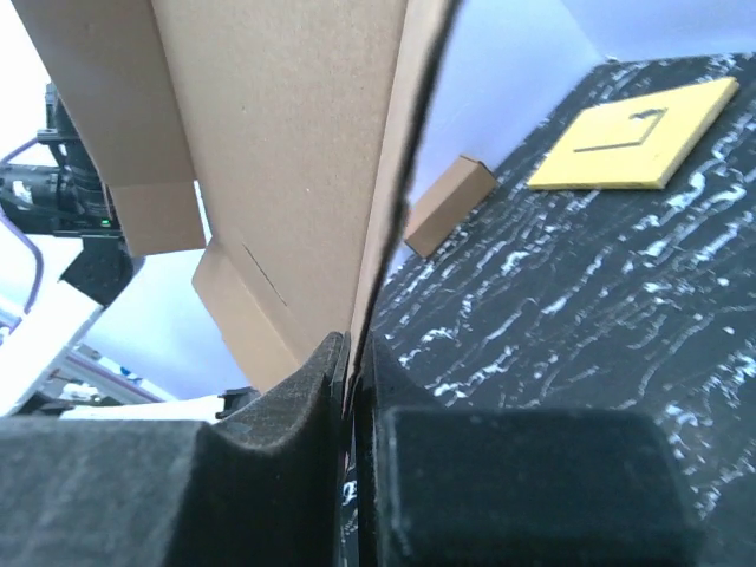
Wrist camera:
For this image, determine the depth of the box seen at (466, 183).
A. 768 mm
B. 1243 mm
A

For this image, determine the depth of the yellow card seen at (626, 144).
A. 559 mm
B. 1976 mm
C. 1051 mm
A

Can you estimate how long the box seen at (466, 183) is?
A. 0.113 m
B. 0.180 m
B

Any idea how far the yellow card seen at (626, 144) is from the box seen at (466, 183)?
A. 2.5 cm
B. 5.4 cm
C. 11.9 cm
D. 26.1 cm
D

